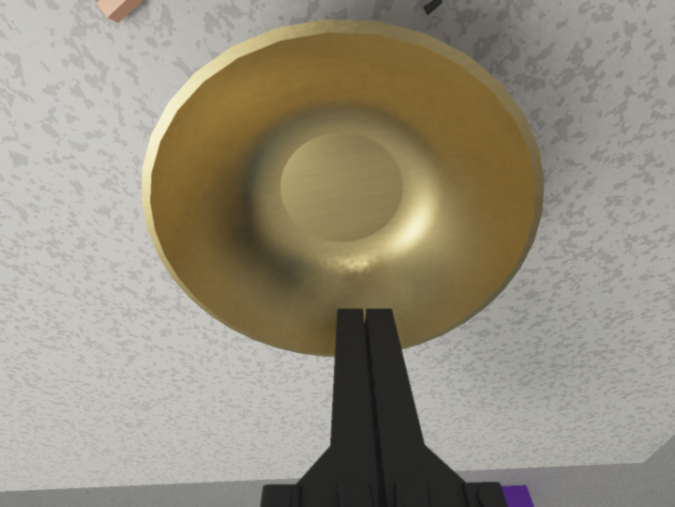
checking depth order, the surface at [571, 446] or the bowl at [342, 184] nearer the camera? the bowl at [342, 184]
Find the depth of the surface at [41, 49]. 14.0 cm
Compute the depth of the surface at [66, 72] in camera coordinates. 14.6 cm
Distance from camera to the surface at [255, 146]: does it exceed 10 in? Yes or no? no
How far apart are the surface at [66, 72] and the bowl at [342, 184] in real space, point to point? 13.3 cm
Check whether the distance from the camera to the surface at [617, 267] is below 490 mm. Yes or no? yes
